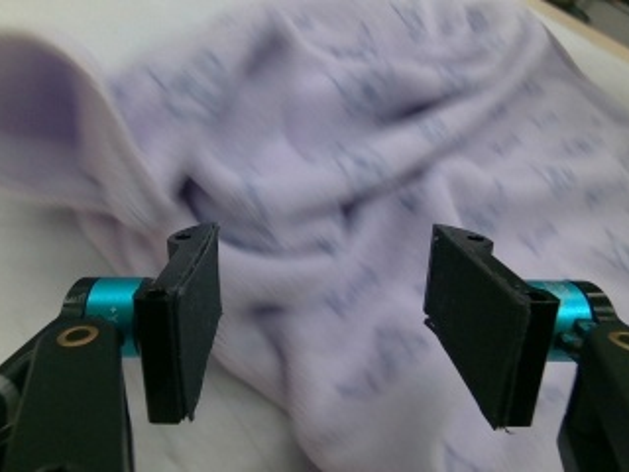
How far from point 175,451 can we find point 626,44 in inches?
112.12

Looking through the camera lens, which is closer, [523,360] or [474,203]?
[523,360]

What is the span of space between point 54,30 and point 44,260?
15.2 cm

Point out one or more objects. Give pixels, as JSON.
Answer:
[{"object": "towel", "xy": [358, 126]}]

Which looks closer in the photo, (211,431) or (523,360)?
(523,360)

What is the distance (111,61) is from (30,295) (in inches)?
5.49

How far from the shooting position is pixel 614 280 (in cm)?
19.4

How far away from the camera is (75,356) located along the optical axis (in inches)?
2.30

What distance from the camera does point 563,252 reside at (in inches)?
7.63

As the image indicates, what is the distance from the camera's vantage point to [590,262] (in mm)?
196

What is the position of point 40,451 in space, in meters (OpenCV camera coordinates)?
(-0.030, 0.024, 0.044)

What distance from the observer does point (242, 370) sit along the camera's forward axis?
0.395ft

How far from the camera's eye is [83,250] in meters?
0.147

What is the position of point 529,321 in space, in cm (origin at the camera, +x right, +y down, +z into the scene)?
(3.4, 1.4, 7.1)

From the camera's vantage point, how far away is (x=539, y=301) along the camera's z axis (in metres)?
0.071

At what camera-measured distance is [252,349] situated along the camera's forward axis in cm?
11.5

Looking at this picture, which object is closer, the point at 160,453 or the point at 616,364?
the point at 616,364

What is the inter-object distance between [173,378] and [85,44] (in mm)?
222
